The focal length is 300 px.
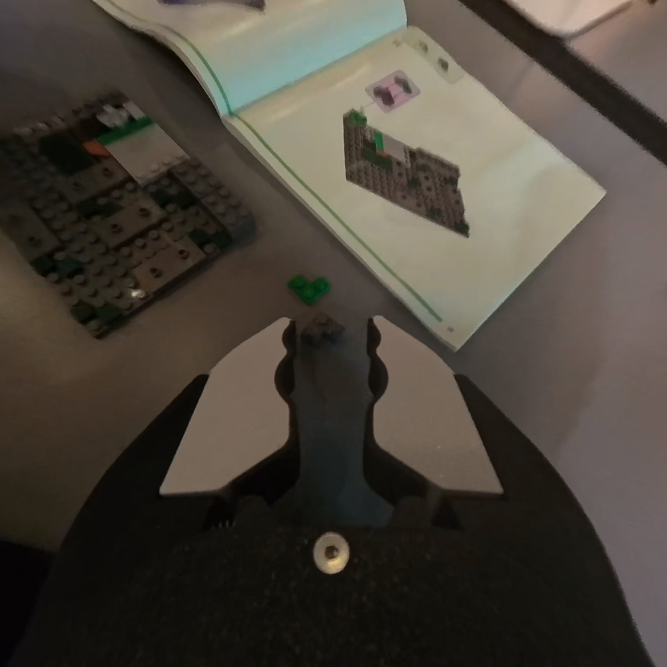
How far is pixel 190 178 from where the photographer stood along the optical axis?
0.531 feet

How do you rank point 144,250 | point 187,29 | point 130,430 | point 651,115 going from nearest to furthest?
point 130,430, point 144,250, point 187,29, point 651,115

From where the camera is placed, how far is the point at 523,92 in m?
0.24

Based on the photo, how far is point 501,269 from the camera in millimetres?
184

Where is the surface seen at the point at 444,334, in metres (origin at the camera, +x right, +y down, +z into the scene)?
(0.060, 0.001, 0.164)

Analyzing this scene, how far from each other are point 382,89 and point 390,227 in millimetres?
114

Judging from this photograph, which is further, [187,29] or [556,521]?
[187,29]

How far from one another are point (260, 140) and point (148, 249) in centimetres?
9.6

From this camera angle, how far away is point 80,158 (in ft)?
0.55

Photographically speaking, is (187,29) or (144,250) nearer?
(144,250)

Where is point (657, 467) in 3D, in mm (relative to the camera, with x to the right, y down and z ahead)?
(172, 71, 160)

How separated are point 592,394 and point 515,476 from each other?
14.7 cm

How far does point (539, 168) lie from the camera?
21.7cm

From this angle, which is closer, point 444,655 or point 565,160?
point 444,655

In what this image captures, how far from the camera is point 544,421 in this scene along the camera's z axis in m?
0.16

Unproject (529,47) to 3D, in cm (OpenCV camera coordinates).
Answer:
(16.7, -24.3, 26.5)

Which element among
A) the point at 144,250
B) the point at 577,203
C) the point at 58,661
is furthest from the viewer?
the point at 577,203

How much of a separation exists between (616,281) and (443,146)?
0.468 feet

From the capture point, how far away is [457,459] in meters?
0.07

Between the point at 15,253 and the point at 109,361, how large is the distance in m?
0.08

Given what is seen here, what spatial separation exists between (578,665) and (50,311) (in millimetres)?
205

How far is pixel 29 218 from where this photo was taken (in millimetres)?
152

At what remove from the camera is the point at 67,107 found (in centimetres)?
18.3
